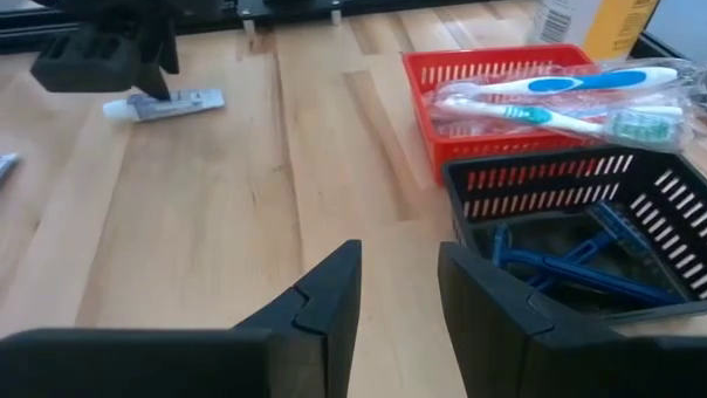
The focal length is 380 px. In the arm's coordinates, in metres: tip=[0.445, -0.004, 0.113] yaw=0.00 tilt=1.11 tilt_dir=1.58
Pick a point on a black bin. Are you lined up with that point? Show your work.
Black bin: pixel (585, 221)
Where the gripper would land if it went straight down: (396, 388)
Gap right in the picture ≈ 0.136 m
Gap up in the picture ≈ 0.105 m
Picture right, in the arm's axes = (cos(yaw), sin(yaw)) = (cos(0.00), sin(0.00)) = (1.000, 0.000)
Picture up, in the arm's axes = (-sin(yaw), cos(yaw)) = (0.000, 1.000)
Move = gap right · picture right + gap up · picture up = 0.136 · (1.000, 0.000) + 0.105 · (0.000, 1.000) = (0.136, 0.105) m
Target = tip + move = (0.445, -0.004) + (0.136, 0.105) = (0.581, 0.101) m
Length of the move = √(0.136² + 0.105²) = 0.172 m
Lined up (within 0.02 m)? 0.172 ≥ 0.02, so no
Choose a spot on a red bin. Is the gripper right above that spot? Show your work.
Red bin: pixel (492, 71)
Where the gripper would land if it went straight down: (396, 388)
Gap right in the picture ≈ 0.090 m
Gap up in the picture ≈ 0.238 m
Picture right, in the arm's axes = (cos(yaw), sin(yaw)) = (cos(0.00), sin(0.00)) = (1.000, 0.000)
Picture up, in the arm's axes = (-sin(yaw), cos(yaw)) = (0.000, 1.000)
Move = gap right · picture right + gap up · picture up = 0.090 · (1.000, 0.000) + 0.238 · (0.000, 1.000) = (0.090, 0.238) m
Target = tip + move = (0.445, -0.004) + (0.090, 0.238) = (0.535, 0.234) m
Length of the move = √(0.090² + 0.238²) = 0.254 m
Lined up (within 0.02 m)? 0.254 ≥ 0.02, so no
